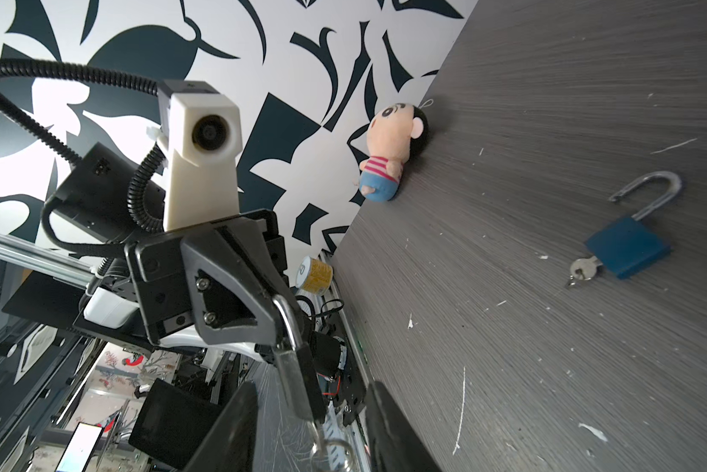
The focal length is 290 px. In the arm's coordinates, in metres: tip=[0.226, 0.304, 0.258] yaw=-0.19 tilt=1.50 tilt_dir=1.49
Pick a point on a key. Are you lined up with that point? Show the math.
Key: at (584, 266)
Spot straight below the gripper: below the image
Error right in the image ~ 0.067 m
Error up in the image ~ 0.132 m
Image right, in the arm's axes = (cos(yaw), sin(yaw)) = (cos(-0.19), sin(-0.19)) = (0.982, -0.189)
Image up, in the arm's axes = (-sin(yaw), cos(yaw)) = (0.189, 0.982)
Move = error right * image right + error up * image up = 0.067 * (0.982, -0.189) + 0.132 * (0.189, 0.982) = (0.091, 0.117) m
Goal = tip + move = (0.226, 0.304) + (0.091, 0.117) = (0.317, 0.421) m
Length of the move = sqrt(0.091**2 + 0.117**2) = 0.148 m
Lined up (within 0.02 m)? 0.148 >= 0.02, so no
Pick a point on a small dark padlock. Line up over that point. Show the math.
Small dark padlock: at (626, 246)
Spot straight below the gripper: below the image
Error right in the image ~ 0.095 m
Error up in the image ~ 0.120 m
Image right, in the arm's axes = (cos(yaw), sin(yaw)) = (cos(-0.19), sin(-0.19)) = (0.982, -0.189)
Image up, in the arm's axes = (-sin(yaw), cos(yaw)) = (0.189, 0.982)
Move = error right * image right + error up * image up = 0.095 * (0.982, -0.189) + 0.120 * (0.189, 0.982) = (0.116, 0.100) m
Goal = tip + move = (0.226, 0.304) + (0.116, 0.100) = (0.342, 0.404) m
Length of the move = sqrt(0.116**2 + 0.100**2) = 0.153 m
Lined up before the move (within 0.02 m)? 0.153 >= 0.02, so no
